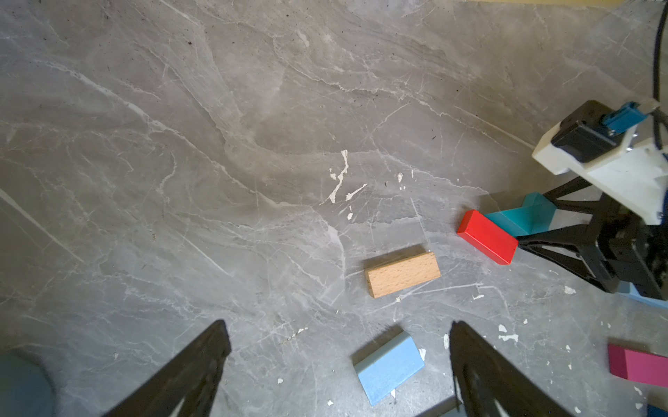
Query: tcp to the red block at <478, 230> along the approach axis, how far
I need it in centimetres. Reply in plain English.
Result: Depth-wise, along the approach, the red block at <478, 230> lies in front of the fingers by 15.3 centimetres.
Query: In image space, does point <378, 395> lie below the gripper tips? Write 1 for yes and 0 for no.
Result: 1.
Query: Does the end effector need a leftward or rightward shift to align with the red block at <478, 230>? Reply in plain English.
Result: The red block at <478, 230> is positioned to the gripper's right.
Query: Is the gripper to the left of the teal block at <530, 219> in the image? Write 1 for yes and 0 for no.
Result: 1
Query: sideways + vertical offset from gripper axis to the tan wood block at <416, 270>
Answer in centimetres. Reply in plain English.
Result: The in-plane displacement from the gripper axis to the tan wood block at <416, 270> amounts to 8.3 centimetres to the right and 7.5 centimetres down.
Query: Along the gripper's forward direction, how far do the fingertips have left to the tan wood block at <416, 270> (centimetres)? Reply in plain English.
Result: The tan wood block at <416, 270> lies ahead of the gripper tips, along the gripper axis, by 12.0 centimetres.
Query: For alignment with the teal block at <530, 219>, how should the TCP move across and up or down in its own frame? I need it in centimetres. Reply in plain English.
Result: The alignment correction needed for the teal block at <530, 219> in gripper coordinates is 21.1 centimetres to the right and 4.0 centimetres down.
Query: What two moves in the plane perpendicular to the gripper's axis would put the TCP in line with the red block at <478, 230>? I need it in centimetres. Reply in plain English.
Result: In the gripper frame, pointing the fingers straight at the red block at <478, 230> calls for a shift of 15.8 centimetres to the right and 5.2 centimetres down.
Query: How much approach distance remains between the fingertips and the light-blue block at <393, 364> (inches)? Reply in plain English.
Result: The gripper's remaining advance to be level with the light-blue block at <393, 364> is 2.6 inches.
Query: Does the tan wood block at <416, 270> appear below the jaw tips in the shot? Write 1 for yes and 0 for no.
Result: 0.
